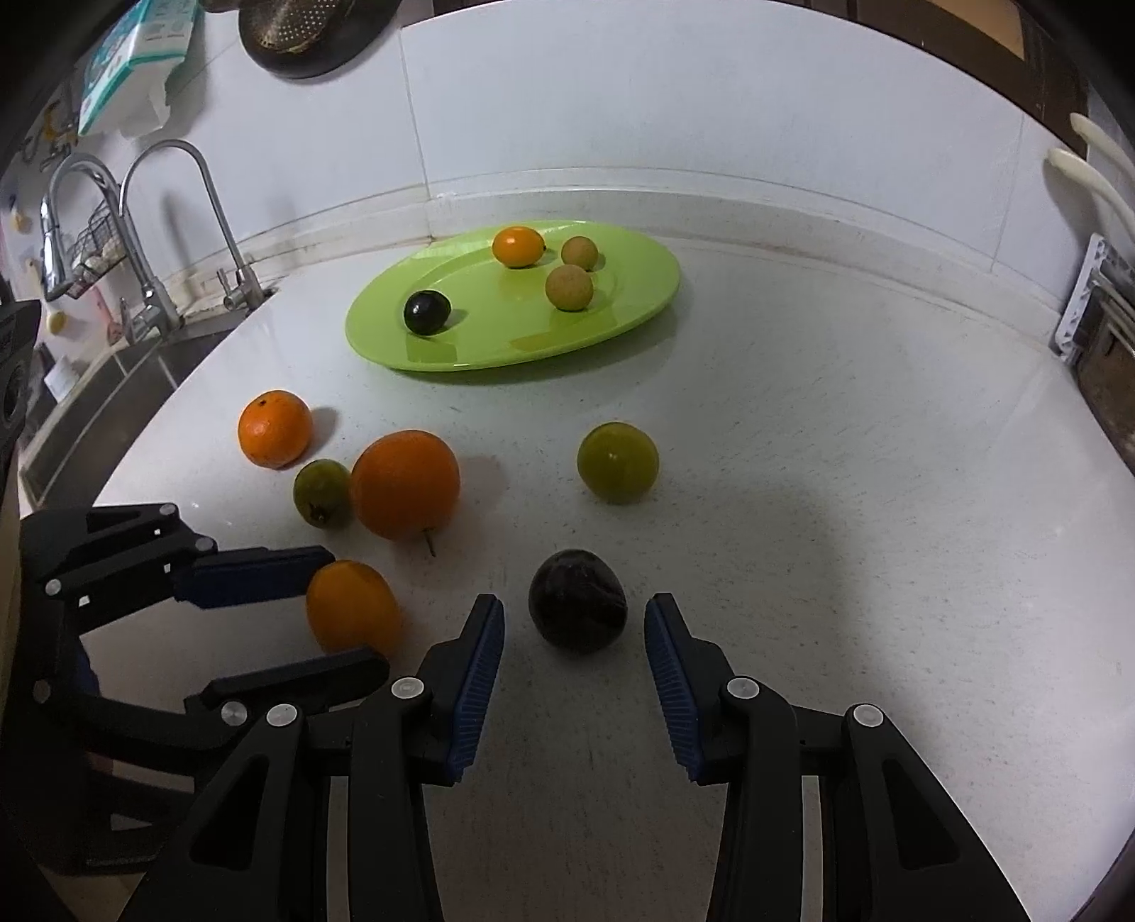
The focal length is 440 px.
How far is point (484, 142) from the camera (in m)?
0.31
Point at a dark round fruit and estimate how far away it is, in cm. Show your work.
Position in the image: (577, 603)
Endpoints: (552, 554), (599, 648)
Span in pixels = √((599 − 552)² + (648 − 554)²) = 105 px
Actual span ≈ 3.0 cm
Distance from the camera = focal length × actual span / span in pixels = 440 × 3.0 / 105 = 12.6 cm
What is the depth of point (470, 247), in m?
0.31
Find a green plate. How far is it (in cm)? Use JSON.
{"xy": [502, 321], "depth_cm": 24.4}
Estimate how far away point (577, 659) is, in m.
0.13
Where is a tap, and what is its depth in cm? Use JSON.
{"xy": [246, 296], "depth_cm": 36.4}
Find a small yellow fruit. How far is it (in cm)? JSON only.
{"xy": [569, 289], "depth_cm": 22.8}
